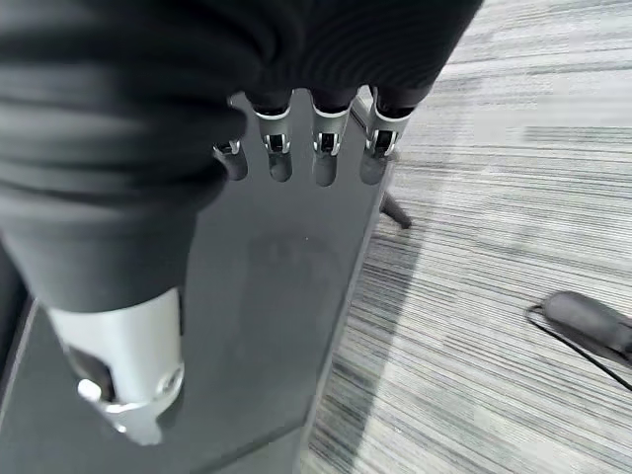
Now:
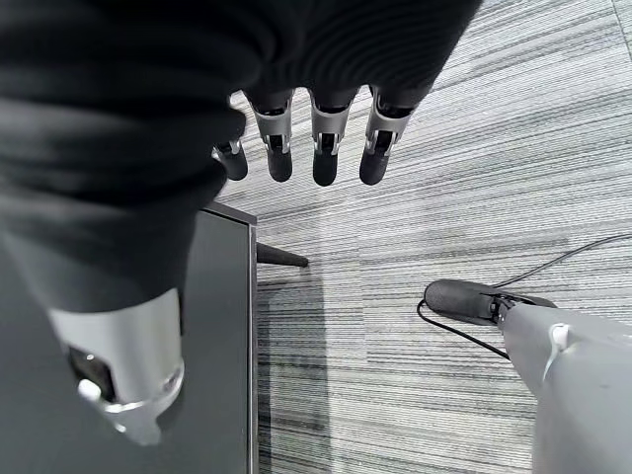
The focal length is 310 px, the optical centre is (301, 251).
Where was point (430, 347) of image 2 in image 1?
[523, 355]
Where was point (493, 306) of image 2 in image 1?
[630, 342]
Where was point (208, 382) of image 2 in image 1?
[310, 306]
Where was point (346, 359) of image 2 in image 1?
[419, 334]
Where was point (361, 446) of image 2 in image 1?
[405, 418]
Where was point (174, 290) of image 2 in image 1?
on the gripper
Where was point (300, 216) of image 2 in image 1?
[420, 173]
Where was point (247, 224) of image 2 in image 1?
hidden
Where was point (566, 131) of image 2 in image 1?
out of view
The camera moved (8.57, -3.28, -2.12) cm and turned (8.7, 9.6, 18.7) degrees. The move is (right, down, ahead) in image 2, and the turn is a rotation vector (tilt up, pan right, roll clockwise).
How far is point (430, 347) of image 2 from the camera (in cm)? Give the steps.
Same point in image 1: (523, 355)
Lens distortion: small
Corrected for the turn = (523, 355) rotated by (-8.7, -9.6, -18.7) degrees = (487, 329)
Parallax in x = 487 - 430 = 57 px
Pixels from centre = 487 - 301 = 186 px
Depth = (focal length * move right - pixels from centre * move ahead) / parallax = (310 * 8.57 - 186 * (-2.12)) / 57 = (2656.7 - (-394.32)) / 57 = 3051.02 / 57 = 53.5 cm
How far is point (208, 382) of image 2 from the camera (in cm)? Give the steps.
Same point in image 1: (310, 306)
Lens distortion: small
Corrected for the turn = (310, 306) rotated by (-8.7, -9.6, -18.7) degrees = (284, 358)
Parallax in x = 284 - 208 = 76 px
Pixels from centre = 284 - 301 = -17 px
Depth = (focal length * move right - pixels from centre * move ahead) / parallax = (310 * 8.57 - (-17) * (-2.12)) / 76 = (2656.7 - 36.04) / 76 = 2620.66 / 76 = 34.5 cm
